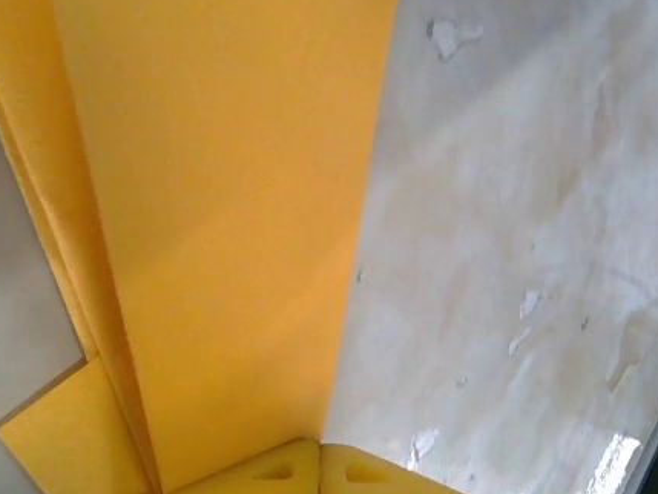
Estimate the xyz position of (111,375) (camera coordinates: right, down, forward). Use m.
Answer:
(-0.024, 0.014, 0.066)

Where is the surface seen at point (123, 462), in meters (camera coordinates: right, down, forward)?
(-0.024, 0.025, 0.070)

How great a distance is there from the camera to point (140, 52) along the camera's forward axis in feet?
0.197

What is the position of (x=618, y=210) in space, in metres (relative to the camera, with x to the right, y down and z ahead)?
(0.089, -0.011, 0.187)

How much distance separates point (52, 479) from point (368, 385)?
0.056 metres

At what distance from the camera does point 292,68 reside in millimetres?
76

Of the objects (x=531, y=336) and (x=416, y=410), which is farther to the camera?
(x=531, y=336)

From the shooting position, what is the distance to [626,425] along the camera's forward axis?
0.242 metres

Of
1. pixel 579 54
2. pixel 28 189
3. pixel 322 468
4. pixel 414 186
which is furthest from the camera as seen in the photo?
pixel 579 54

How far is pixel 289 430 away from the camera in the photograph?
0.089 m

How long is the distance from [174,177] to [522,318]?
0.107m

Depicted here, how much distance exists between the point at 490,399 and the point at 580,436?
7.7 centimetres

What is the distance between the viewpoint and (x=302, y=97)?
3.08 inches

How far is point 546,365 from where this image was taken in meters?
0.166

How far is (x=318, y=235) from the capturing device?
8.6 cm

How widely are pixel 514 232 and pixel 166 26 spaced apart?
0.319 ft

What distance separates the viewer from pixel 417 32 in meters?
0.098

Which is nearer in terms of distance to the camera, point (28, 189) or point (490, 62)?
point (28, 189)

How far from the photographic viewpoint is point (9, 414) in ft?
0.197

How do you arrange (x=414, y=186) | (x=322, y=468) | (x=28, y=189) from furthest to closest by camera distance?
(x=414, y=186) → (x=322, y=468) → (x=28, y=189)

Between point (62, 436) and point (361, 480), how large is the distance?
3.8 cm

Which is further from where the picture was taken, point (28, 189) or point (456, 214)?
point (456, 214)

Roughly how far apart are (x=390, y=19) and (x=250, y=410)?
5.9cm
